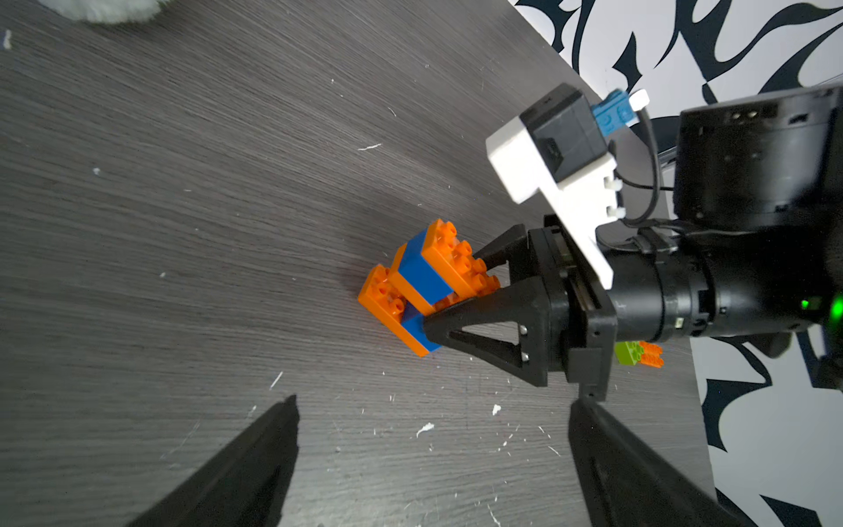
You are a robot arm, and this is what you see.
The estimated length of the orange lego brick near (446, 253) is 4.6 cm.
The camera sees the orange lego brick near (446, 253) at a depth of 16.9 cm.
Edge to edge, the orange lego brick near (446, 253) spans 2.6 cm.
